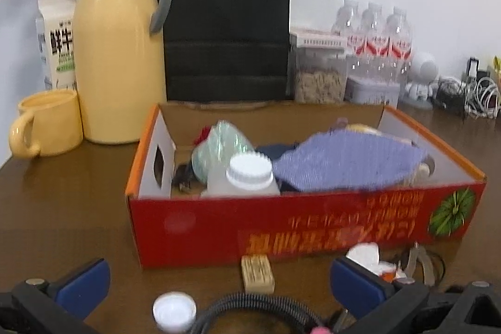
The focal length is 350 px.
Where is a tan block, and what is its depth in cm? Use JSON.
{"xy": [258, 273], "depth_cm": 25.7}
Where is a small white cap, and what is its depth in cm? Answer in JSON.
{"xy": [174, 311], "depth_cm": 22.7}
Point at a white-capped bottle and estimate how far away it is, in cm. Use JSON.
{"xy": [246, 177], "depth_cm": 28.8}
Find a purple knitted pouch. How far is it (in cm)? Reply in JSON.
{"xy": [348, 162], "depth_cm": 31.8}
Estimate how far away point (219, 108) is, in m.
0.448
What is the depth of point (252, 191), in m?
0.285
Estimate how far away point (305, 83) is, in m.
0.621
